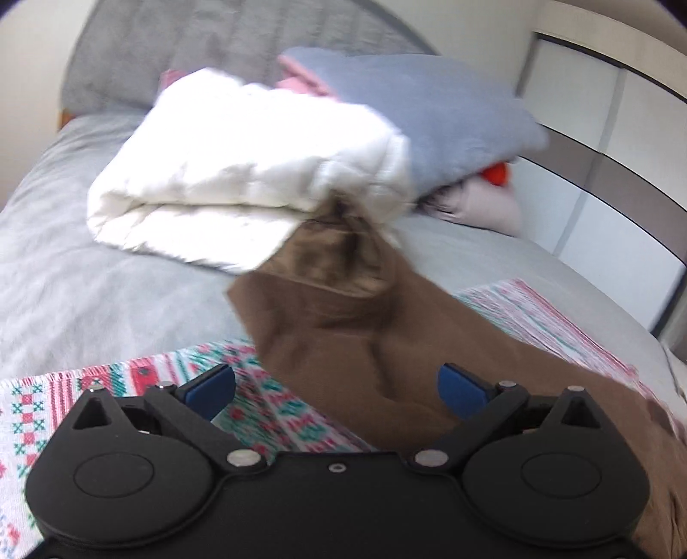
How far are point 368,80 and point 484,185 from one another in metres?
0.447

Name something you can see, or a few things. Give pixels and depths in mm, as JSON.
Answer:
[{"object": "grey headboard", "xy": [214, 47], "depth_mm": 604}, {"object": "blue-grey folded blanket", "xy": [429, 125], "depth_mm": 608}]

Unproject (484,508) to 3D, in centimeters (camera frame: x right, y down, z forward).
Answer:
(2.6, 3.8, 4.2)

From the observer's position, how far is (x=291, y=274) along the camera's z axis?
203 mm

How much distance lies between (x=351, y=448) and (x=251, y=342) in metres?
0.078

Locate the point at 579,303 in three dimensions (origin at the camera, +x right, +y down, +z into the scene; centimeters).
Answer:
(59.5, 3.0, 62.2)

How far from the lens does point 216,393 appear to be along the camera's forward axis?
117 mm

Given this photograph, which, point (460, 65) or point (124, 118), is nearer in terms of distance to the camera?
point (124, 118)

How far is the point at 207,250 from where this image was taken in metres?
0.219

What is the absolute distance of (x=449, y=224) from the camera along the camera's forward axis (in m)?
0.742

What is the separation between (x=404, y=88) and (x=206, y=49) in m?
0.512

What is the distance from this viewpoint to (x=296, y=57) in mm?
625

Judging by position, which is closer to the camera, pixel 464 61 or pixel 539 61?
pixel 464 61

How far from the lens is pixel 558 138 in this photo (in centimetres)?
158.0

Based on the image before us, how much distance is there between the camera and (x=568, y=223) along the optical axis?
1.631 m

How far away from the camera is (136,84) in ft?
1.769

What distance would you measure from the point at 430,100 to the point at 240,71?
0.500 meters

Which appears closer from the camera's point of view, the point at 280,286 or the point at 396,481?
the point at 396,481
